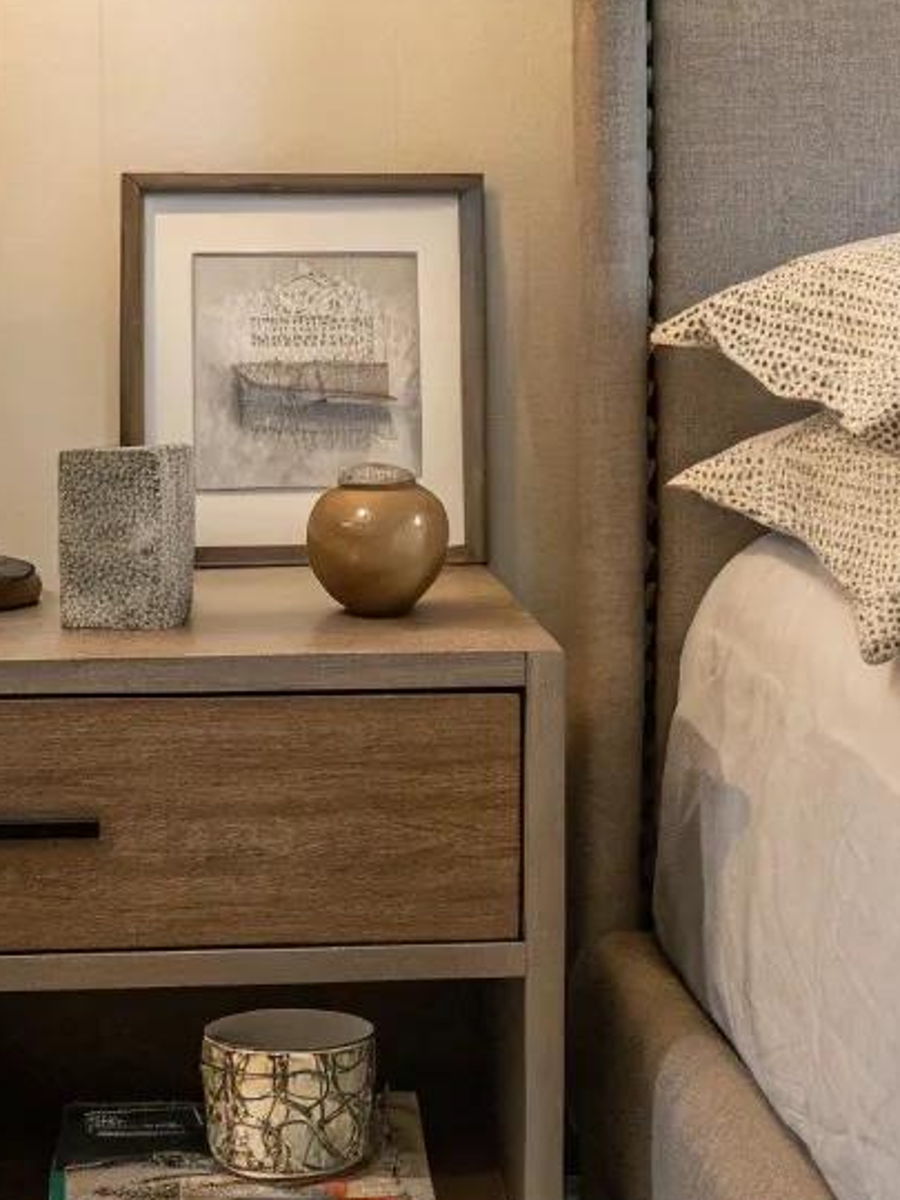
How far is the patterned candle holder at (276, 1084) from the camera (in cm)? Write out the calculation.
Edge pixels: (201, 1093), (376, 1093)
Real size ≈ 12.8 cm
Apparent size = 376 - 201 = 175 px
Focal length ≈ 2560 px
Distance = focal length · real size / apparent size = 2560 · 12.8 / 175 = 187.2 cm
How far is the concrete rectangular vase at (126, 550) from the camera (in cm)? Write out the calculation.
Edge pixels: (126, 445), (126, 634)
Real size ≈ 13.7 cm
Apparent size = 634 - 445 = 189 px
Distance = focal length · real size / apparent size = 2560 · 13.7 / 189 = 185.6 cm
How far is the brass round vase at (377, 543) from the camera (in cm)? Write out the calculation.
Edge pixels: (377, 465), (377, 620)
Real size ≈ 11.4 cm
Apparent size = 620 - 465 = 155 px
Distance = focal length · real size / apparent size = 2560 · 11.4 / 155 = 188.3 cm
